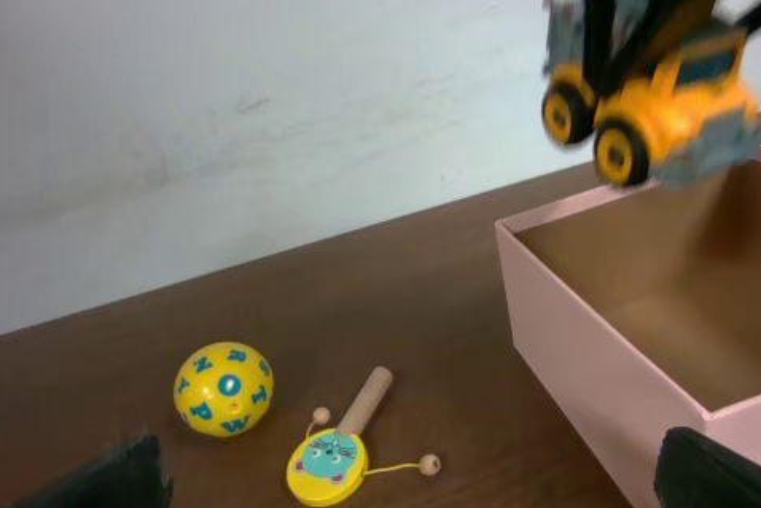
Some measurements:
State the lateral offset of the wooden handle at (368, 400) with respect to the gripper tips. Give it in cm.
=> Left: 3.2 centimeters.
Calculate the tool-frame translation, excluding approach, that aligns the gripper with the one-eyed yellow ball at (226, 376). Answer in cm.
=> Left: 12.2 centimeters / down: 13.2 centimeters.
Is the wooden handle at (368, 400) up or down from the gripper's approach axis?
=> Down.
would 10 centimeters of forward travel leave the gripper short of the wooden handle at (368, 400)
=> Yep.
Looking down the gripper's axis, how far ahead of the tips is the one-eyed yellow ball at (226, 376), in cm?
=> 19.8 centimeters.
